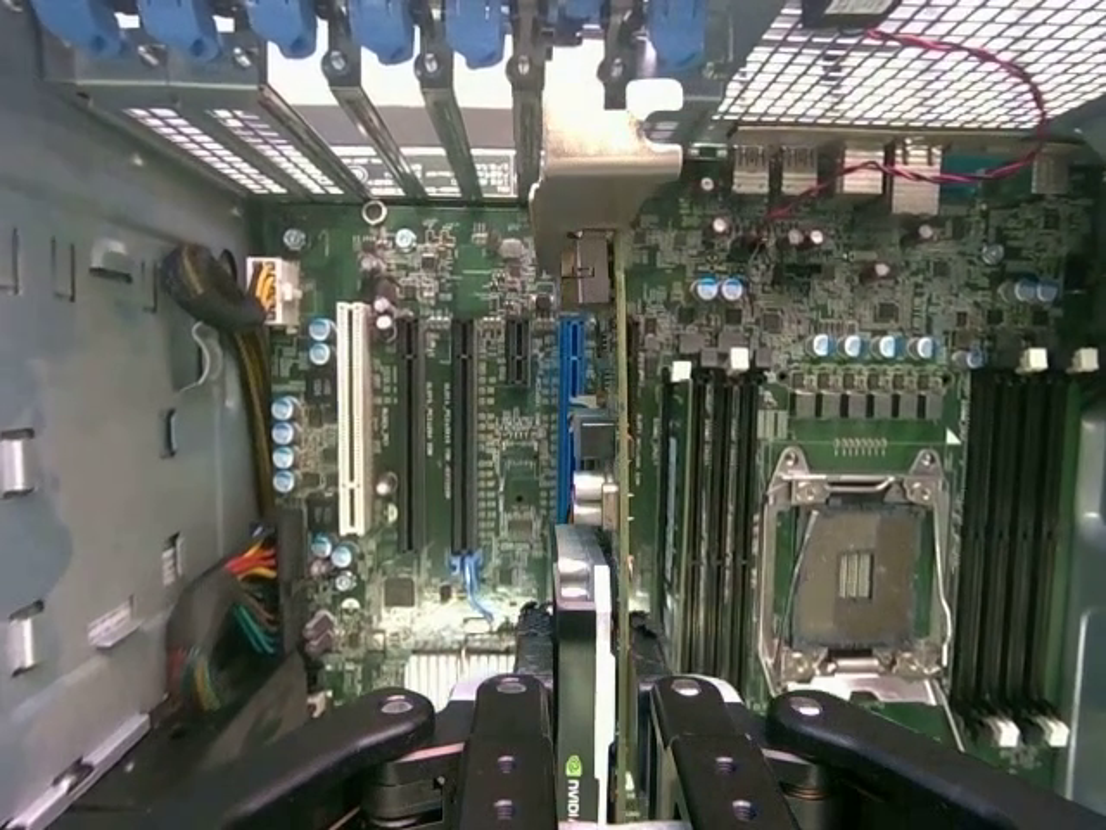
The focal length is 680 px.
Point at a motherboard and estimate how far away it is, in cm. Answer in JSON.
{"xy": [854, 376], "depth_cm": 26.6}
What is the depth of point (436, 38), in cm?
14.4
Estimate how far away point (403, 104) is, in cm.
16.3
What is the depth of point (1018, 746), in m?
0.28
